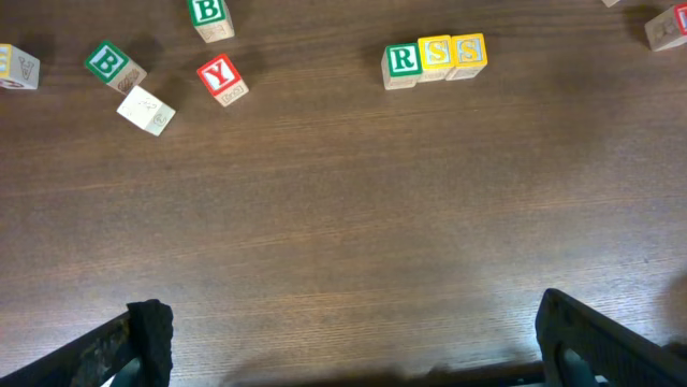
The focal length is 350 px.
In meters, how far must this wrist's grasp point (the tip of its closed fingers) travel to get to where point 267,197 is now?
0.251

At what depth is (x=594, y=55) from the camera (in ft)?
1.150

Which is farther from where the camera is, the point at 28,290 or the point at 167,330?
the point at 28,290

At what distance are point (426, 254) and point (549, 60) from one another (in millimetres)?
231

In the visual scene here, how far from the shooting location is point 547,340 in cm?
8.7

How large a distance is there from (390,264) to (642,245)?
250 millimetres

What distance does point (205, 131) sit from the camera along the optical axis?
0.336 meters

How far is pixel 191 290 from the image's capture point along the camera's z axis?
32.6 centimetres

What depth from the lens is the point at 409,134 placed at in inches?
13.42

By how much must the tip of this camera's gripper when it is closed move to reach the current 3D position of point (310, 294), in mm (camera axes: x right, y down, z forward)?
(-31, 60, 233)

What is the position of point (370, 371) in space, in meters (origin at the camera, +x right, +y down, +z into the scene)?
(0.024, 0.166, 0.325)

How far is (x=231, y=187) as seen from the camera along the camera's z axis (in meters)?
0.333

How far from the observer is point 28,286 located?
0.322 meters

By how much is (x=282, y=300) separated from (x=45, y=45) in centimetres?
34.0

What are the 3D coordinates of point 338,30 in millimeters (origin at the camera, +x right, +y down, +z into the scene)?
(-6, -163, 346)

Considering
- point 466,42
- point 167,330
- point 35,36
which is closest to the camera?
point 167,330

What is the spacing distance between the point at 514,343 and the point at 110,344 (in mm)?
352

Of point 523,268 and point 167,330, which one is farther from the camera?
point 523,268

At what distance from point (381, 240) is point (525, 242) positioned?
0.460 ft

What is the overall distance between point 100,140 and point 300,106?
0.195 meters

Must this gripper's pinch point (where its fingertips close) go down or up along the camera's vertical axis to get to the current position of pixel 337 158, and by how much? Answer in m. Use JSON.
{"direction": "up", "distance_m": 0.068}

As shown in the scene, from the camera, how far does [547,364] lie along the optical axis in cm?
8.7

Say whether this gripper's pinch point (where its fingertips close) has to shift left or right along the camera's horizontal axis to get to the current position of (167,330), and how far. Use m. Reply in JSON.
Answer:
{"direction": "left", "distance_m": 0.046}

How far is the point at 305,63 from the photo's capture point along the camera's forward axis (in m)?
0.343

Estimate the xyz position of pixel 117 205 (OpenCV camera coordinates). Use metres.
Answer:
(-0.216, 0.011, 0.329)

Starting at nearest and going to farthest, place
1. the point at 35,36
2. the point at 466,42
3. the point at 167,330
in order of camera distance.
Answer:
the point at 167,330, the point at 466,42, the point at 35,36

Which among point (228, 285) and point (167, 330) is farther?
point (228, 285)
